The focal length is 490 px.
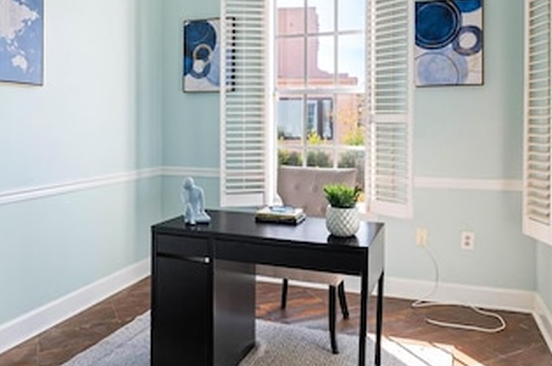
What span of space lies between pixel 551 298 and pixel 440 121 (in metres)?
1.27

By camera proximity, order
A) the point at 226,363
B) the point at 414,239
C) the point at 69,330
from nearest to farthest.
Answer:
the point at 226,363 < the point at 69,330 < the point at 414,239

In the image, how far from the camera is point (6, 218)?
275 cm

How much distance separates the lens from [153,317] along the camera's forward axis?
245 centimetres

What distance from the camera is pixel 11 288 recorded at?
9.26 ft

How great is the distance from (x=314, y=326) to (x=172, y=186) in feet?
5.82

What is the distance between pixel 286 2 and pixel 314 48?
17.8 inches

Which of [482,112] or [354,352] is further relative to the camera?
[482,112]

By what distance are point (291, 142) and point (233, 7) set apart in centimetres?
117

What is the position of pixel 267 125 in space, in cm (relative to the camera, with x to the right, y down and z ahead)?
(-7, -48, 388)

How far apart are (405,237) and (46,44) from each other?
2.76 meters

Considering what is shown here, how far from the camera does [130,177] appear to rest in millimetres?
3857

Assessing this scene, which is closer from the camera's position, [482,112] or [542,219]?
[542,219]

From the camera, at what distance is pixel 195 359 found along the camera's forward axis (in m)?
2.41

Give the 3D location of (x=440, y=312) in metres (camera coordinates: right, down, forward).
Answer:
(1.09, 0.84, 3.40)

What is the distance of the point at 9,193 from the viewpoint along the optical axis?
275cm

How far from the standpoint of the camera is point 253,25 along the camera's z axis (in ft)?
12.4

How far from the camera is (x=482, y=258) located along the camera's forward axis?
3476 millimetres

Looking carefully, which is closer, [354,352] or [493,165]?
[354,352]

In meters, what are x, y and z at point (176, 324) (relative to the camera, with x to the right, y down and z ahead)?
(-0.48, 0.66, 2.40)

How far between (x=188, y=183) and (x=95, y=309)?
1485 mm

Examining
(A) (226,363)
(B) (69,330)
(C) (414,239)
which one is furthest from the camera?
(C) (414,239)

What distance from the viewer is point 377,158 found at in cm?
348
